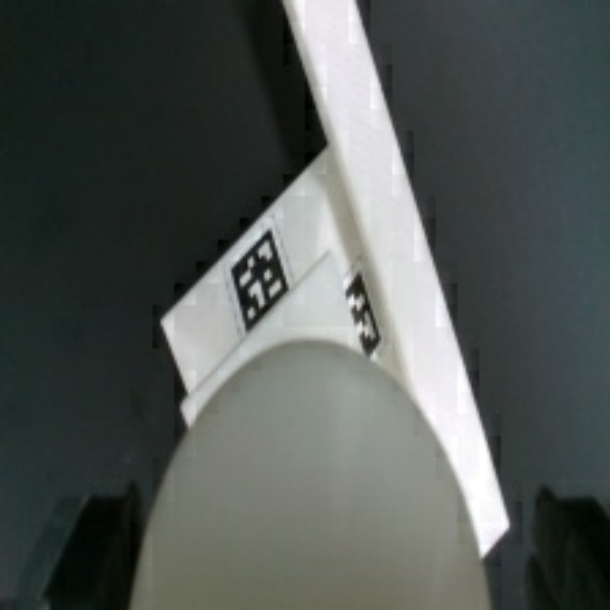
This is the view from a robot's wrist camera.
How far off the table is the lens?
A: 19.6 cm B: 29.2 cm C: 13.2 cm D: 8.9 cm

A

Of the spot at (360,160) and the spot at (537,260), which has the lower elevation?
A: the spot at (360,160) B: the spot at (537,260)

B

